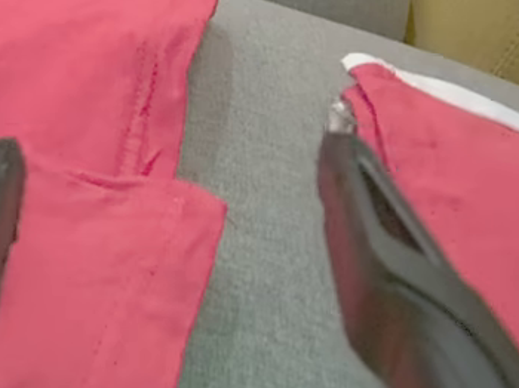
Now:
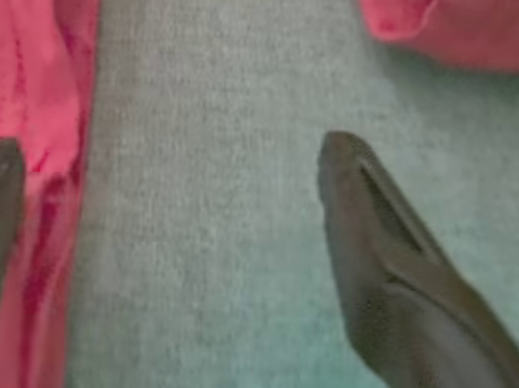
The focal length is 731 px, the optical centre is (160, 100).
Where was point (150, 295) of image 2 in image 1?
out of view
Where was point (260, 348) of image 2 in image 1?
out of view
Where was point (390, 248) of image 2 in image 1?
on the gripper
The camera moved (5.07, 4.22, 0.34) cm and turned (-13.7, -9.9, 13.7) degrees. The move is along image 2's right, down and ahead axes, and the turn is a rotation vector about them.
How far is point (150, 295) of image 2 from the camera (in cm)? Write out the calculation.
Same point in image 1: out of view, so can't triangulate
Estimated depth: about 12.5 cm
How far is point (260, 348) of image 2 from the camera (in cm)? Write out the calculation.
Same point in image 1: out of view, so can't triangulate
Estimated depth: about 12.0 cm
